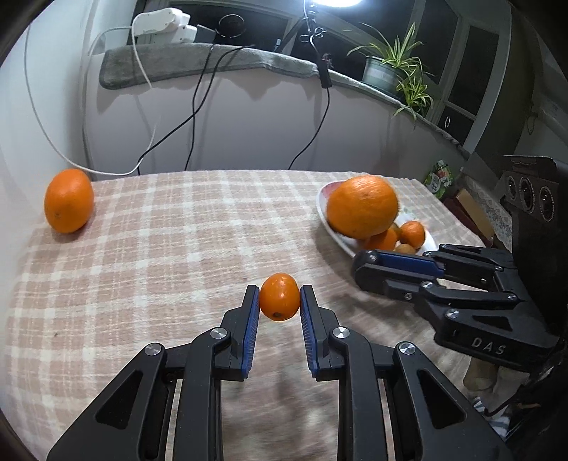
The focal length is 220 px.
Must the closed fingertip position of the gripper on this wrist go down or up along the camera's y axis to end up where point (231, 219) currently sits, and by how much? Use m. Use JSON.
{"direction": "up", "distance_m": 0.053}

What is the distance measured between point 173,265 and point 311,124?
45.4cm

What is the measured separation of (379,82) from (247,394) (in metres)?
0.766

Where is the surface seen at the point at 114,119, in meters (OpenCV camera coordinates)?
(-0.321, -0.226, 0.285)

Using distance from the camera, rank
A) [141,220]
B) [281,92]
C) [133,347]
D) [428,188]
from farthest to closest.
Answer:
[428,188]
[281,92]
[141,220]
[133,347]

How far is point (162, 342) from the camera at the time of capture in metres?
0.124

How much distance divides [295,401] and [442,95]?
2404mm

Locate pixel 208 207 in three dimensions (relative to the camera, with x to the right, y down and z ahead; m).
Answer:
(-0.081, -0.032, 0.237)

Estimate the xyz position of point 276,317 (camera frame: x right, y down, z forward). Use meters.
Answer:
(-0.002, 0.044, 0.112)

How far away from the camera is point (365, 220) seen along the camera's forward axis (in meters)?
0.180

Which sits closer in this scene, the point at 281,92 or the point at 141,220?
the point at 141,220

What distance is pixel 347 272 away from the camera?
0.220 meters

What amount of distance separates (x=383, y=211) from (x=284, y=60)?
37.3 cm

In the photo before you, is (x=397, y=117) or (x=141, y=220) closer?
(x=141, y=220)

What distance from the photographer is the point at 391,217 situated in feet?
0.607

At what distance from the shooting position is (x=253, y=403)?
0.111m

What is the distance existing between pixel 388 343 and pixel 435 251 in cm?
9.1

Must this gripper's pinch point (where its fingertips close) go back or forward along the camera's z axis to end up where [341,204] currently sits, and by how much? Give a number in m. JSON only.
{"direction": "forward", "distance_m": 0.059}

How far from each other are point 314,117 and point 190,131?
0.941 feet

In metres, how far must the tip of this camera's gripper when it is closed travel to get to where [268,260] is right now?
0.078

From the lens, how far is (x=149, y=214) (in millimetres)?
208

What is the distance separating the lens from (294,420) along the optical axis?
0.106 meters

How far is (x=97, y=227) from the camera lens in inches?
6.85

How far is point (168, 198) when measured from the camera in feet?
0.763

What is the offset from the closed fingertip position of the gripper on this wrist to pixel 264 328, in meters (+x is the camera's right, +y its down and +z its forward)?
(-0.012, 0.036, 0.026)

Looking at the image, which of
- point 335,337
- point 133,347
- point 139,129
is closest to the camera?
point 335,337

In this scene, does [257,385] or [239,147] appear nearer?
[257,385]
